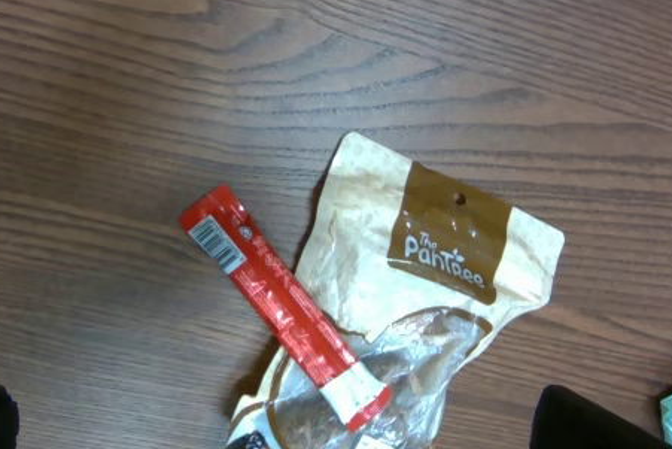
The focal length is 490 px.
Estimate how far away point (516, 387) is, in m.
0.32
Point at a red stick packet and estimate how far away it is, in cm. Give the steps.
Location: (216, 223)
Endpoints: (200, 200), (375, 413)
Size in pixels = sqrt((375 - 200)^2 + (413 - 200)^2) = 276 px
True size ≈ 15.8 cm
Distance from the camera = focal length * true size / size in pixels = 490 * 15.8 / 276 = 28.1 cm
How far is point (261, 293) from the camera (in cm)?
27.2
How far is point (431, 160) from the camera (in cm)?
28.1
